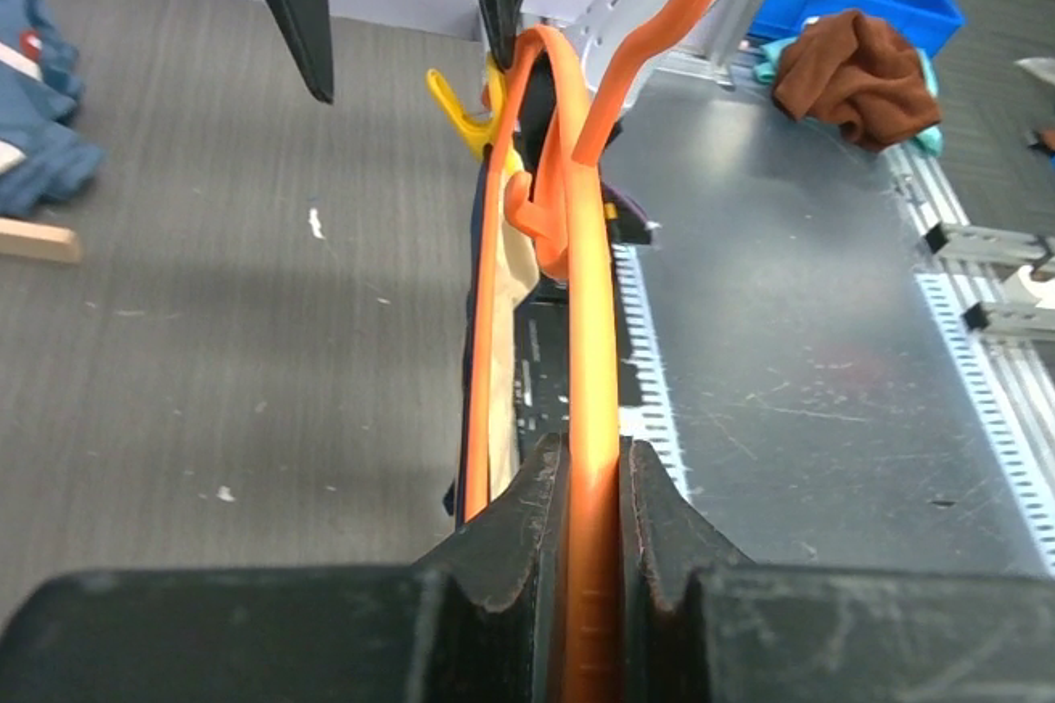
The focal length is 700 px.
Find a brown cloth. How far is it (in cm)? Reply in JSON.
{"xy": [851, 78], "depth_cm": 80.7}
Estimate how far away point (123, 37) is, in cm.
60.2
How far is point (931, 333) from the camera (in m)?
0.725
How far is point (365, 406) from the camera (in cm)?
49.8
